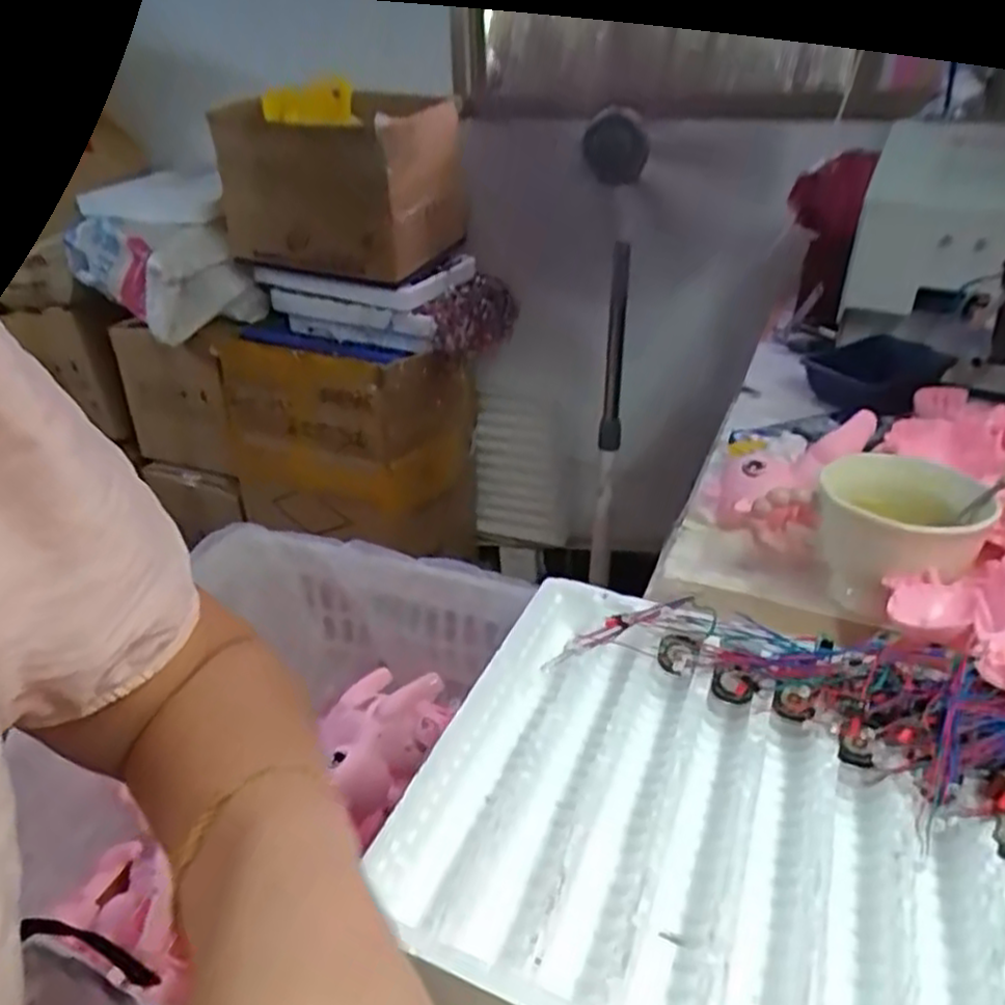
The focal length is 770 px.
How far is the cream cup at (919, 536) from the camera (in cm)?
51.2
